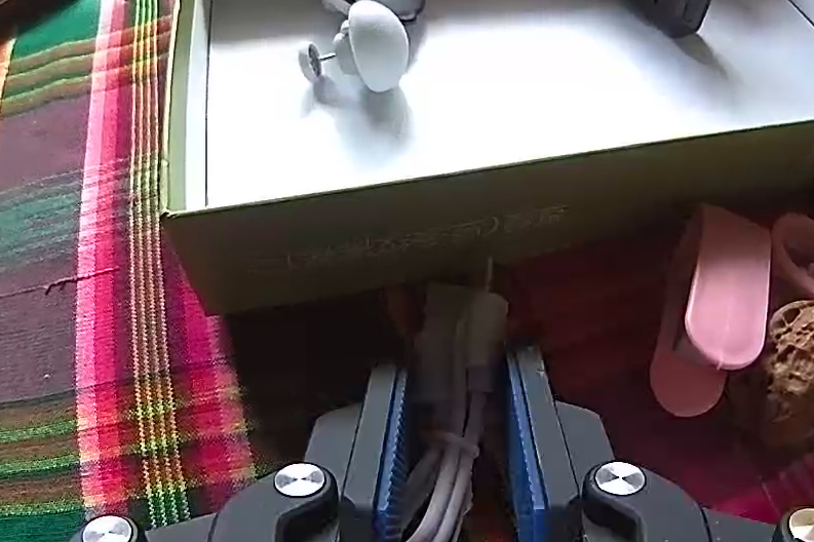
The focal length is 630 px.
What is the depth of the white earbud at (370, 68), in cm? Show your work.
True size ≈ 2.1 cm
Endpoints: (338, 33), (390, 89)
Size in pixels = √((390 - 338)² + (89 - 33)²) = 76 px
Distance = focal length × true size / size in pixels = 630 × 2.1 / 76 = 17.4 cm
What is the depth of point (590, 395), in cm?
12.8
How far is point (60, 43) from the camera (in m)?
0.193
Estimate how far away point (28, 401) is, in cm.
11.4
